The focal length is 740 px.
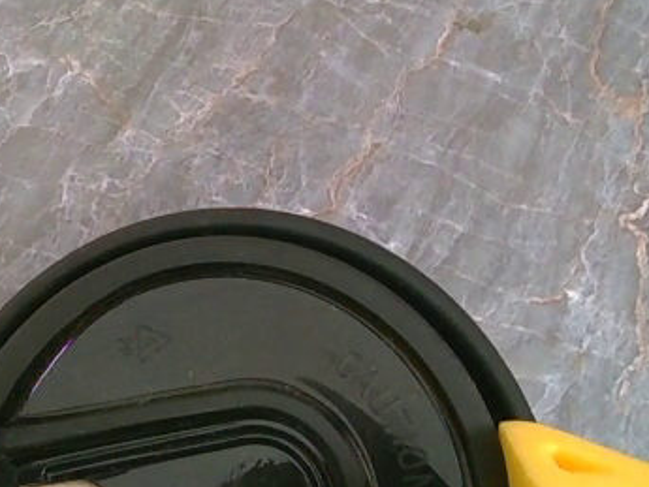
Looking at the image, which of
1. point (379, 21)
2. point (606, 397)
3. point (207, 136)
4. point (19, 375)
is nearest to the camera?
point (19, 375)

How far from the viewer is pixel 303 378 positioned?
96mm

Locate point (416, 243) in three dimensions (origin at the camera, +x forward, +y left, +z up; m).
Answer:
(0.256, -0.030, 0.000)

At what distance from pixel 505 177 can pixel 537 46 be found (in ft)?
0.19

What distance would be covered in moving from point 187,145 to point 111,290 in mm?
172

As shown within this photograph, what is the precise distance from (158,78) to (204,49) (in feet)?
0.07

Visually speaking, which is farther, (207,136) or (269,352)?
(207,136)

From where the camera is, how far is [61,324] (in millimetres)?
94

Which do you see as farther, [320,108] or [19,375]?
[320,108]

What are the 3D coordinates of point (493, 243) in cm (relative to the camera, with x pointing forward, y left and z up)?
(25.9, -5.6, 0.0)

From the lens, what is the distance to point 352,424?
0.310 ft

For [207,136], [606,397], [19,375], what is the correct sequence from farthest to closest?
[207,136] → [606,397] → [19,375]

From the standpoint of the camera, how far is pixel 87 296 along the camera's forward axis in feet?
0.32

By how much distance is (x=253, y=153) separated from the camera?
10.37 inches

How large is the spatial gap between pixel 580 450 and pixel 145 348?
0.05 meters

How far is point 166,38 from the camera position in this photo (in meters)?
0.28

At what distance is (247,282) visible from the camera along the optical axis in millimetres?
100

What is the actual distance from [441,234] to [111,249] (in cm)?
17.3

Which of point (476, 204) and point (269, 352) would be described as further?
point (476, 204)

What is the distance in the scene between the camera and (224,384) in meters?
0.09

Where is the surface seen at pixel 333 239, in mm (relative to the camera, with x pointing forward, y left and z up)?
(104, -1, 1)

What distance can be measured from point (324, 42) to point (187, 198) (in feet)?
0.27

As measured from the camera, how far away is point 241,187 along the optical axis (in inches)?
10.18
